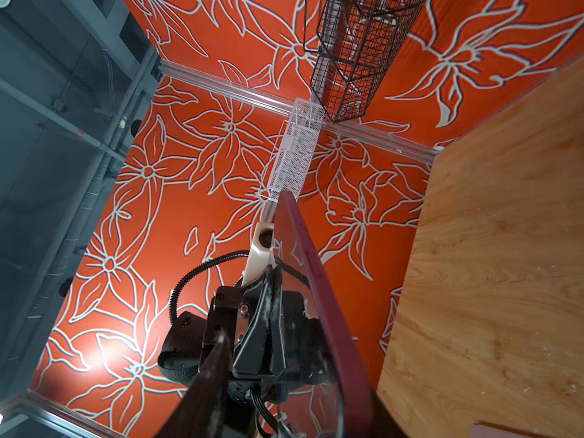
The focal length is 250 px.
Question: Could you check which is nearer to the camera, point (436, 277) or point (561, 239)?
Answer: Point (561, 239).

Question: Could you check which is nearer to the camera, point (340, 214) or point (482, 357)?
Answer: Point (482, 357).

Question: Could you check which is nearer to the camera, point (168, 75) or point (567, 407)?
Answer: Point (567, 407).

Question: i need the depth for point (506, 291)
No need to be exact. Say it as you would aloud.
Answer: Thirty-nine centimetres.

Question: I want to know how far point (567, 407) is from point (561, 239). No need to be exact. Say it as you would aloud.
Answer: Eighteen centimetres.

